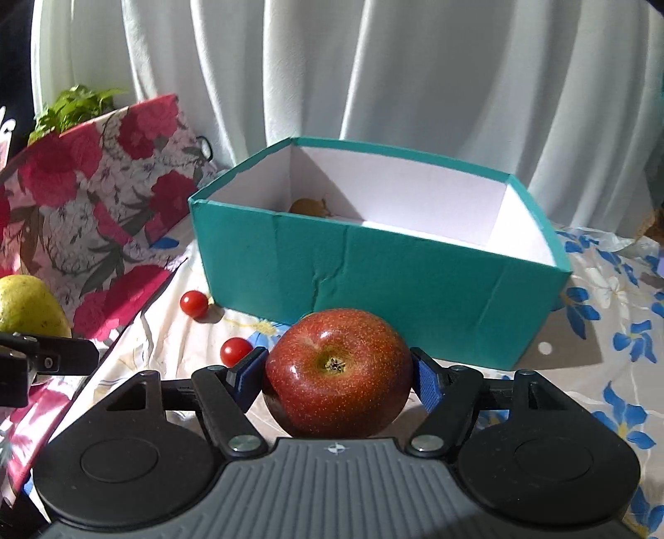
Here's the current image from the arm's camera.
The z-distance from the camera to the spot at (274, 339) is 25.1 centimetres.
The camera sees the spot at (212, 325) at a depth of 26.1 centimetres.
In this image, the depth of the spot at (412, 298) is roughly 21.1 centimetres.
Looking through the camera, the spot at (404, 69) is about 37.6 centimetres away.
